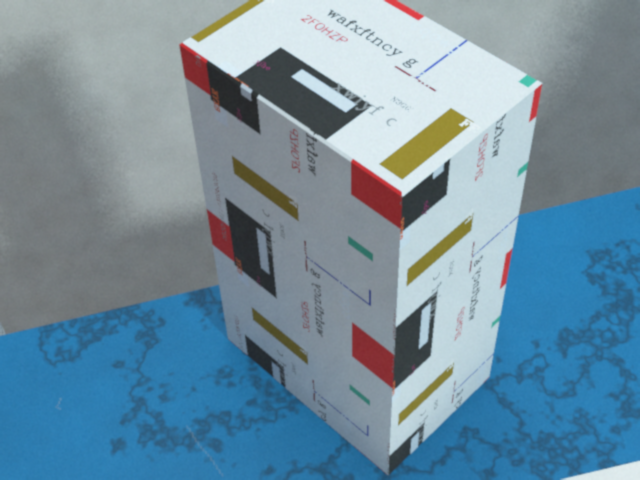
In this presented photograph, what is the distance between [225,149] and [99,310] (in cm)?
56.3

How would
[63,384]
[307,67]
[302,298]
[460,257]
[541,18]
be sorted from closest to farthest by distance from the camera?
1. [307,67]
2. [460,257]
3. [302,298]
4. [63,384]
5. [541,18]

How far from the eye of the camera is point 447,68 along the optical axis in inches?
12.46

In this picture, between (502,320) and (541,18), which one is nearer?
(502,320)

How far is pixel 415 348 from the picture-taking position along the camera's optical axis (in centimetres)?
35.6

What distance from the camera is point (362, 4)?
13.28 inches

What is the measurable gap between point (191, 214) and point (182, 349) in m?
0.381

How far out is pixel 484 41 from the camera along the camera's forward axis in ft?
2.526

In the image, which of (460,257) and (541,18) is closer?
(460,257)

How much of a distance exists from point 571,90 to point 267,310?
0.507 meters

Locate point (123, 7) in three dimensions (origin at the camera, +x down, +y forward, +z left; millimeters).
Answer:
(-147, 663, 124)

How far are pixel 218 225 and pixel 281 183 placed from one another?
0.063 meters

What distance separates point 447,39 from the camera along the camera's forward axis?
0.325 meters

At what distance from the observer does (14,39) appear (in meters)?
0.659

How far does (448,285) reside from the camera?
346mm

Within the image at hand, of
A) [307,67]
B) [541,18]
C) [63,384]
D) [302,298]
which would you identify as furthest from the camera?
[541,18]

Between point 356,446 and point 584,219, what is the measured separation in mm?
161

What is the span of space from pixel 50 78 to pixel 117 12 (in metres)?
0.066

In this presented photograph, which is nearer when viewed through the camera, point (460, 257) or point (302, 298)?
point (460, 257)

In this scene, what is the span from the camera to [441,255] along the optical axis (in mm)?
328

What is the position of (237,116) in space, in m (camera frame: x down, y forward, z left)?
(-0.038, 0.328, 0.026)

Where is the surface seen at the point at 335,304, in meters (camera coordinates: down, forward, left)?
(0.022, 0.355, -0.005)

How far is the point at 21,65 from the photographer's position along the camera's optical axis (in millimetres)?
675
